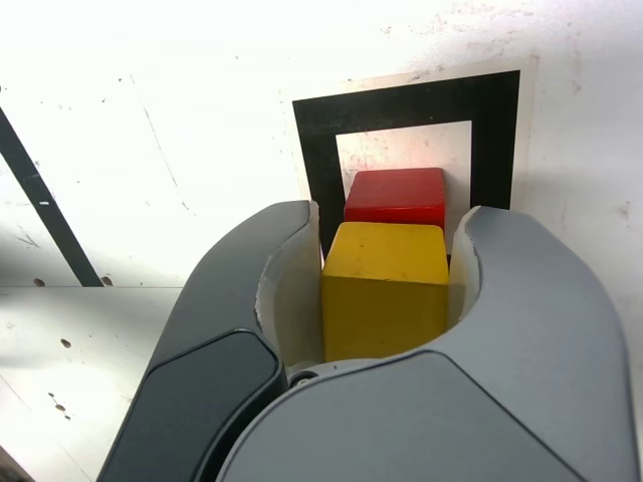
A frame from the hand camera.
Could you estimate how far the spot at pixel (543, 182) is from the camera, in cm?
The spot at pixel (543, 182) sits about 17.8cm away.
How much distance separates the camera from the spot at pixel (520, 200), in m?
It's 0.184m away.
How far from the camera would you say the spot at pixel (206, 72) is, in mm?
I'd say 185mm.
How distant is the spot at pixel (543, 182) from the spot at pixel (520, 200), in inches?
Around 0.5in, point to point.
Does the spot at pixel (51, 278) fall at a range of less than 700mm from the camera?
Yep
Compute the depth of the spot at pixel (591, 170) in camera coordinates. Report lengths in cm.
Looks like 17.1cm.
